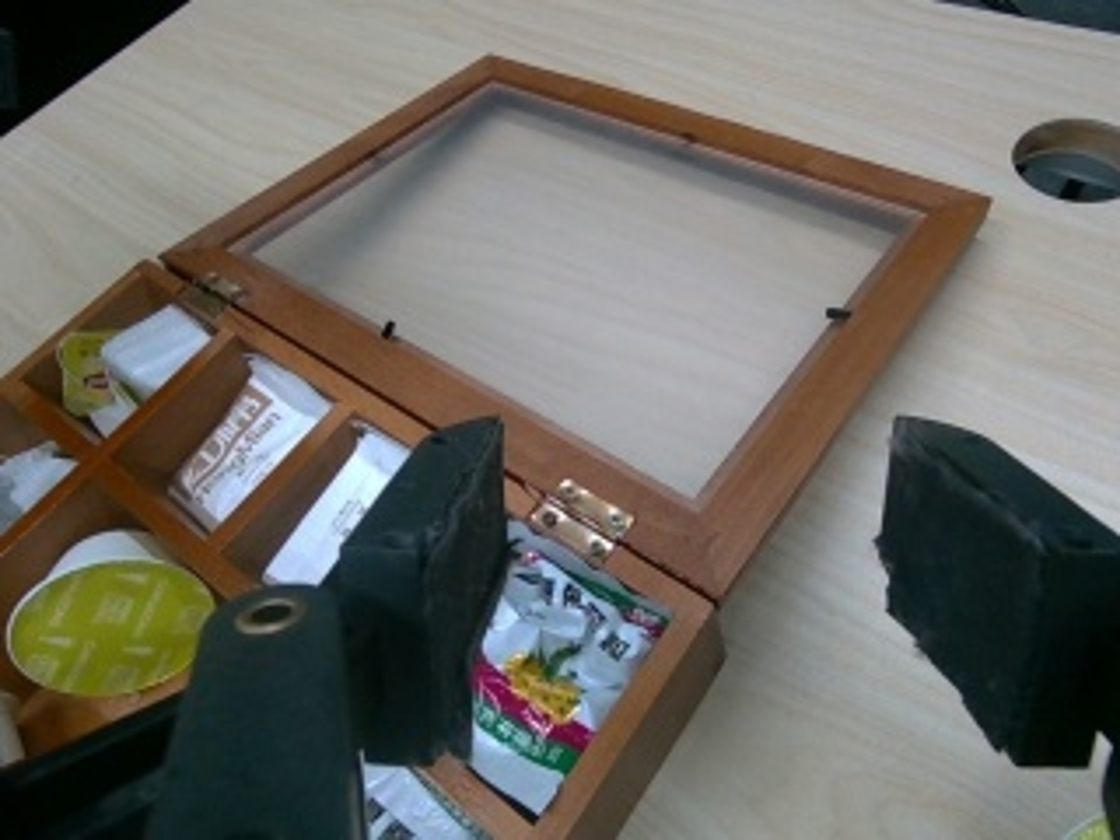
Would the lid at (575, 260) take up more of the picture if it were relocated to the brass hinge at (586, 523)'s position?
Answer: Yes
Which of the brass hinge or the lid sits with a smaller gap to the image's upper border?
Answer: The lid
By the rule that equal-sized things look smaller with distance, which of two equal-sized objects at these positions would seem largest, the brass hinge or the lid?
Answer: The brass hinge
